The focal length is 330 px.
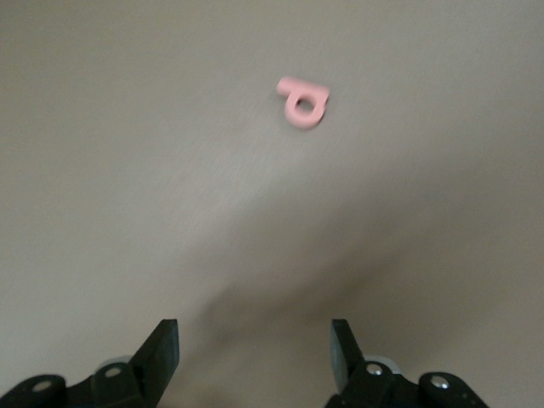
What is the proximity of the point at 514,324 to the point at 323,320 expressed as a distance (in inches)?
4.95

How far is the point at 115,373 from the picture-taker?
10.8 cm

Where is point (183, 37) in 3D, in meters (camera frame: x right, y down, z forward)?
(-0.058, -0.110, 0.217)

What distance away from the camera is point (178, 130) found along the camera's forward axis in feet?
0.717

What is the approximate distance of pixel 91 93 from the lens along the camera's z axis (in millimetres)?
221

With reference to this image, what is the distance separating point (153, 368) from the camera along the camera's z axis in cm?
12.4

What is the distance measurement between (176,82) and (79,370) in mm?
207

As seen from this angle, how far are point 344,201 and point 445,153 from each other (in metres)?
0.072

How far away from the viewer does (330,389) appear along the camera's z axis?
219 millimetres

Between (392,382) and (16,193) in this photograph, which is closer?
(392,382)

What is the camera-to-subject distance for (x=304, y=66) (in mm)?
214

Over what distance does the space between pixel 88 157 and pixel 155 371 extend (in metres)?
0.157

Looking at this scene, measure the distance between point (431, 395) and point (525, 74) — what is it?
0.214 m

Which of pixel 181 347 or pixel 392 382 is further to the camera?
pixel 181 347

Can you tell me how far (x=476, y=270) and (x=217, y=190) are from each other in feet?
0.584

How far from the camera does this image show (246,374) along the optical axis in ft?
0.725

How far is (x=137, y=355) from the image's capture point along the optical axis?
121mm

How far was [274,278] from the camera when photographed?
0.717 feet

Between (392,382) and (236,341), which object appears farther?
(236,341)

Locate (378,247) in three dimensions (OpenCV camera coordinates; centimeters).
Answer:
(7.0, 2.9, 21.5)

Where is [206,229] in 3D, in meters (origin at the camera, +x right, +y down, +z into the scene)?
(-0.044, 0.017, 0.220)
